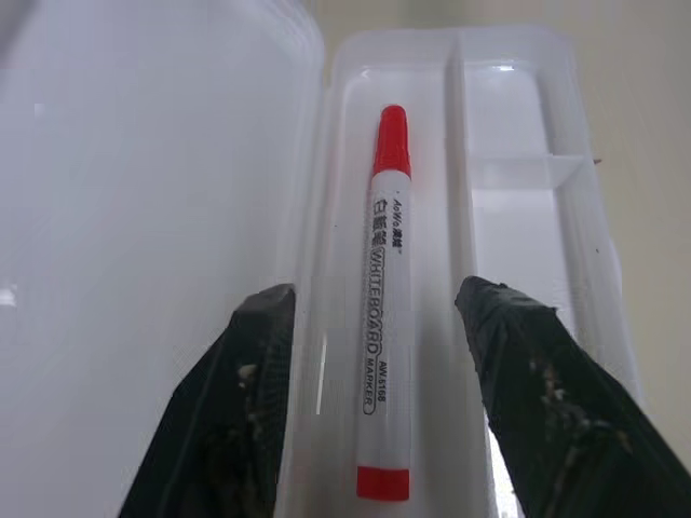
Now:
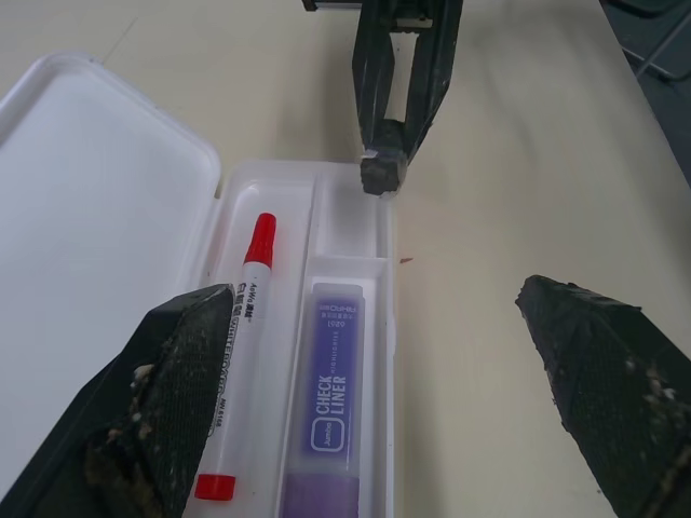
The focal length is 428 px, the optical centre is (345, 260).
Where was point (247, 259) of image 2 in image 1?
[378, 168]
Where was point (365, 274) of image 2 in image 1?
[545, 180]
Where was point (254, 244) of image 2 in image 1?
[383, 147]
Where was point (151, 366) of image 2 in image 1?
on the gripper
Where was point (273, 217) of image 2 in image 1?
[402, 110]
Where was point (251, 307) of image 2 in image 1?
[398, 232]
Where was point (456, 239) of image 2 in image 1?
[664, 125]
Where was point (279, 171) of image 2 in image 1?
[397, 49]
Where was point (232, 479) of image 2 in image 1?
[406, 473]
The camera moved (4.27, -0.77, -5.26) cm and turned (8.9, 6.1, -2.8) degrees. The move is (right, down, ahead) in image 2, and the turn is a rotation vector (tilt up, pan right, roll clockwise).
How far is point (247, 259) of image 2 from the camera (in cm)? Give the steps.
Match in image 1: (378, 168)
Lens distortion: small
With the camera's turn undone = (378, 168) rotated by (-8.9, -6.1, 2.8) degrees = (335, 237)
Parallax in x = 335 - 247 = 88 px
Pixels from centre = 335 - 345 = -10 px
Depth = (focal length * move right - pixels from centre * move ahead) / parallax = (428 * 4.27 - (-10) * (-5.26)) / 88 = (1827.56 - 52.6) / 88 = 1774.96 / 88 = 20.2 cm
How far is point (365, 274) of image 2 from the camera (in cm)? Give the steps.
Match in image 1: (545, 180)
Lens distortion: small
With the camera's turn undone = (545, 180) rotated by (-8.9, -6.1, 2.8) degrees = (491, 258)
Parallax in x = 491 - 365 = 126 px
Pixels from centre = 491 - 345 = 146 px
Depth = (focal length * move right - pixels from centre * move ahead) / parallax = (428 * 4.27 - 146 * (-5.26)) / 126 = (1827.56 - (-767.96)) / 126 = 2595.52 / 126 = 20.6 cm
